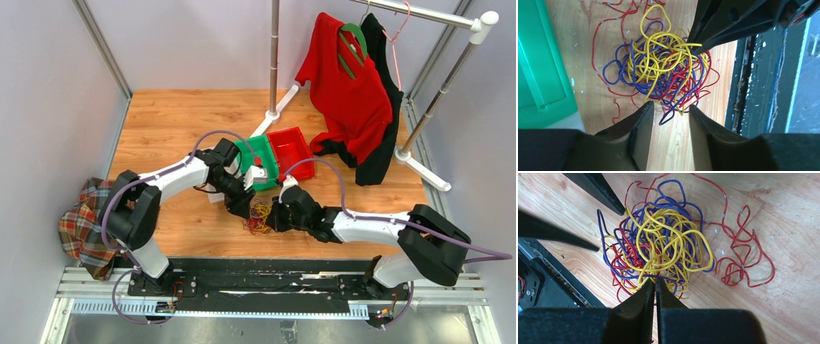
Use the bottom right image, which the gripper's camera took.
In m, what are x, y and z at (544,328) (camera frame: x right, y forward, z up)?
(-0.023, 0.030, -0.013)

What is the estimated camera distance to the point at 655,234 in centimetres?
14.4

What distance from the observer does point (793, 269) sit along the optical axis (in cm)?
13.4

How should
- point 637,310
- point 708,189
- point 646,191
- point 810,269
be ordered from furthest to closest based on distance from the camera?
point 646,191 > point 708,189 > point 810,269 > point 637,310

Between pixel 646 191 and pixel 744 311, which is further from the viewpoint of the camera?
pixel 646 191

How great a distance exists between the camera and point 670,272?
0.159 metres

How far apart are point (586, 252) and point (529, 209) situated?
16.5 cm

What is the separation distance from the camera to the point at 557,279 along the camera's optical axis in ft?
0.937

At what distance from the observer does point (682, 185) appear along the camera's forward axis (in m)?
0.167

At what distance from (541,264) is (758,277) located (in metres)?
0.353

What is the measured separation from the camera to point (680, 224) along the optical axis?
5.72 inches

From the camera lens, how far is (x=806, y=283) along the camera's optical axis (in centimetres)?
13.2

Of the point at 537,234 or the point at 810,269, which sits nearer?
the point at 537,234

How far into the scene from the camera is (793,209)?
131 mm

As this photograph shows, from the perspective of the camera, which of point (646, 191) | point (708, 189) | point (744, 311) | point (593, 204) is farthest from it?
point (593, 204)

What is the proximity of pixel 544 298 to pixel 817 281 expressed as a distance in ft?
1.267

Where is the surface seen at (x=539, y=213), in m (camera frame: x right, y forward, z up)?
(-0.227, 0.278, 0.079)

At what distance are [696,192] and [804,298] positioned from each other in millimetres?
129

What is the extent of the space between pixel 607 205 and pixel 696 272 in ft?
0.344

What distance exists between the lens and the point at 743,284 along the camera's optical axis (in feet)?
0.496

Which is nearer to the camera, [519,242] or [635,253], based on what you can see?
[635,253]

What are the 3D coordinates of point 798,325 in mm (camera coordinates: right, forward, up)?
(105, 136, -54)
